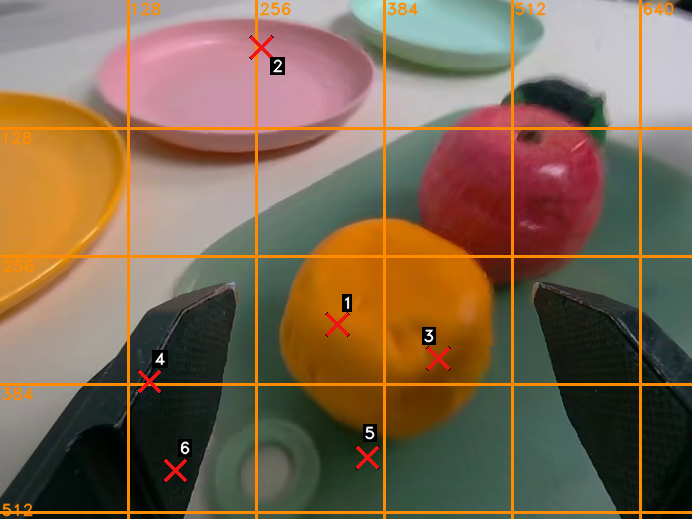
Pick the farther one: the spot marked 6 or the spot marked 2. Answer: The spot marked 2.
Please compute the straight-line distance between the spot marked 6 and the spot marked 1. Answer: ~5.8 cm.
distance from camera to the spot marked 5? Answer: ~14.5 cm.
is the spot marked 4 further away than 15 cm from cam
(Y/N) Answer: N.
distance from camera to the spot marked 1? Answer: ~11.7 cm.
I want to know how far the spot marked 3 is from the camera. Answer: ~11.5 cm.
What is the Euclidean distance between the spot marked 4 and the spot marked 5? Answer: ~10.3 cm.
